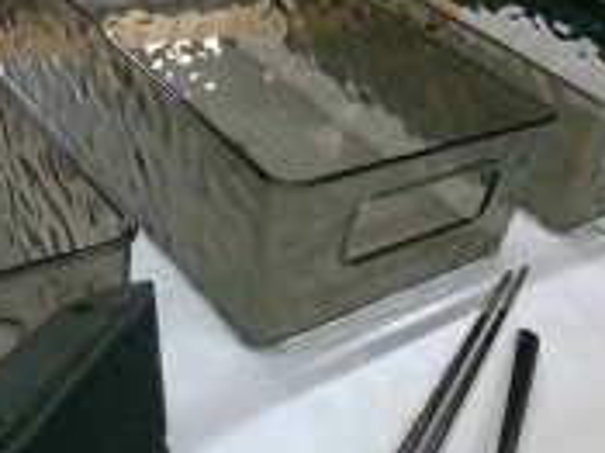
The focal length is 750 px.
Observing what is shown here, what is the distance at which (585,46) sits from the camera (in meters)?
0.508

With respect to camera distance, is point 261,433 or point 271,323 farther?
point 271,323

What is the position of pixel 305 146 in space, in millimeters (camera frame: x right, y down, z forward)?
(3, -43, 416)

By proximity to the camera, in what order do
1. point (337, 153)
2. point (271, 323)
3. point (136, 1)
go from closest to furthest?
1. point (271, 323)
2. point (337, 153)
3. point (136, 1)

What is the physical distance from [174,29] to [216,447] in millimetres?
318

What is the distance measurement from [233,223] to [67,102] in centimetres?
14.2

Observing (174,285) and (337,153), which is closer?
(174,285)

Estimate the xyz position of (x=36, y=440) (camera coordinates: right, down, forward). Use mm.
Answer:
(-23, 19, 67)

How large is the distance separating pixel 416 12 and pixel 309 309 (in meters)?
0.213

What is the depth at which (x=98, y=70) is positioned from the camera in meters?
0.331

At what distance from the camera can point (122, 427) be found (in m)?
0.085

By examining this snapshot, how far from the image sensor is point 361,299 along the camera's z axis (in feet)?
1.010

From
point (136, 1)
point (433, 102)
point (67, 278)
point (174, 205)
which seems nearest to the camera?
point (67, 278)

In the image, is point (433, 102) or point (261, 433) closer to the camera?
point (261, 433)

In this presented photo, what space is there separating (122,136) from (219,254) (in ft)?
0.257

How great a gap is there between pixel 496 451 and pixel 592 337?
9.0 centimetres

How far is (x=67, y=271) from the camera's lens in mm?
203

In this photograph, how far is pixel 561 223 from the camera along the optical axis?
1.260 ft

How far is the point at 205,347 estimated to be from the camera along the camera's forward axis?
0.286m

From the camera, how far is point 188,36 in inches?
19.69

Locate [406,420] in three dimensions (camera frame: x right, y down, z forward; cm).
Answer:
(3.8, 7.1, 26.9)

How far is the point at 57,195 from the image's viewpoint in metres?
0.255

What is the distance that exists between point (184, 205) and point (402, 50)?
0.159m
